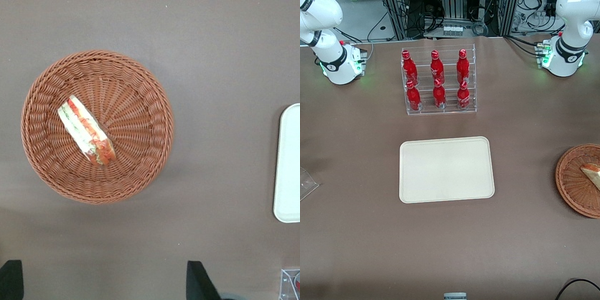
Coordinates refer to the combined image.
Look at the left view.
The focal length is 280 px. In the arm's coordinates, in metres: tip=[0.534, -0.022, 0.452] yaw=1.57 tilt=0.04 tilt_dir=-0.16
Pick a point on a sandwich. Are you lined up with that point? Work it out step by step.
Sandwich: at (87, 130)
Where the gripper would land: (122, 158)
Error right in the picture ~ -0.056 m
Error up in the picture ~ 0.065 m
Picture right, in the arm's axes = (cos(yaw), sin(yaw)) = (cos(1.57), sin(1.57)) = (0.001, 1.000)
Picture up, in the arm's axes = (-sin(yaw), cos(yaw)) = (-1.000, 0.001)
Move = error right * picture right + error up * picture up = -0.056 * (0.001, 1.000) + 0.065 * (-1.000, 0.001) = (-0.065, -0.056) m
New position = tip + move = (0.534, -0.022) + (-0.065, -0.056) = (0.469, -0.078) m
Length of the move = sqrt((-0.065)**2 + (-0.056)**2) = 0.086 m
Lined up (within 0.02 m)? 0.086 >= 0.02, so no
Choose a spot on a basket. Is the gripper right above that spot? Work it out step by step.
Basket: at (47, 166)
Where the gripper would land: (122, 158)
Error right in the picture ~ -0.151 m
Error up in the picture ~ -0.009 m
Picture right, in the arm's axes = (cos(yaw), sin(yaw)) = (cos(1.57), sin(1.57)) = (0.001, 1.000)
Picture up, in the arm's axes = (-sin(yaw), cos(yaw)) = (-1.000, 0.001)
Move = error right * picture right + error up * picture up = -0.151 * (0.001, 1.000) + (-0.009) * (-1.000, 0.001) = (0.009, -0.151) m
New position = tip + move = (0.534, -0.022) + (0.009, -0.151) = (0.543, -0.173) m
Length of the move = sqrt(0.009**2 + (-0.151)**2) = 0.151 m
Lined up (within 0.02 m)? 0.151 >= 0.02, so no
